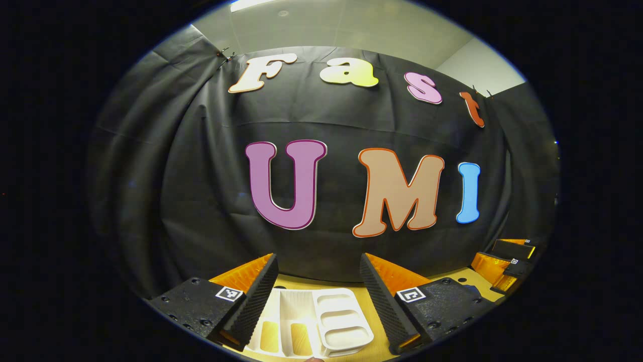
pixel (444, 132) camera range: 45.0 cm
measured depth of pixel (290, 200): 49.0 cm
camera range to pixel (378, 237): 47.2 cm
pixel (332, 284)–pixel (290, 200) distance: 45.0 cm
pixel (200, 233) z-depth: 46.3 cm
camera range to pixel (417, 224): 47.4 cm
pixel (278, 94) observed depth: 49.1 cm
